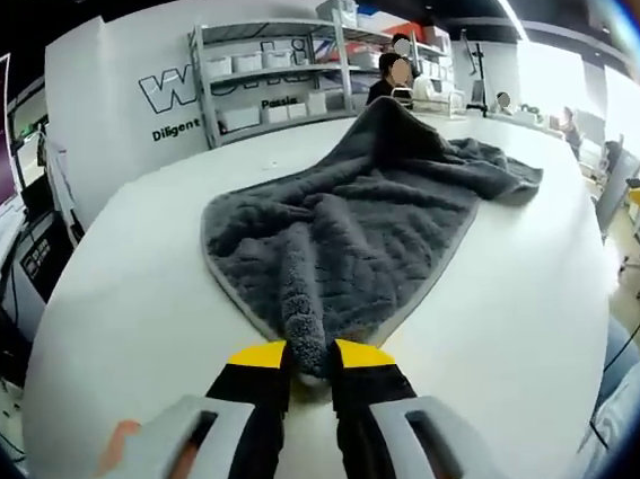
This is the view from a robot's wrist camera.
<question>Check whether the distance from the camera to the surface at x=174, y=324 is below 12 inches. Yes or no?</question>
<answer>yes</answer>
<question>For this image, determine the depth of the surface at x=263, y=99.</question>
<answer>approximately 96.1 inches</answer>
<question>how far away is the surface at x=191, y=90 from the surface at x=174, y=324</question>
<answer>approximately 108.3 inches</answer>
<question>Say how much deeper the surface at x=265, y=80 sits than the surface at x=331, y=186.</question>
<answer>approximately 81.5 inches</answer>
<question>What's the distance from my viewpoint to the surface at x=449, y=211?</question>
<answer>approximately 8.9 inches</answer>
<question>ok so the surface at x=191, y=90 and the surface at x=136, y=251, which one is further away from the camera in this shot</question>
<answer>the surface at x=191, y=90</answer>
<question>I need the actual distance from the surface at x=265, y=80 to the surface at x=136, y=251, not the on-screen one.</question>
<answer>approximately 113.1 inches</answer>
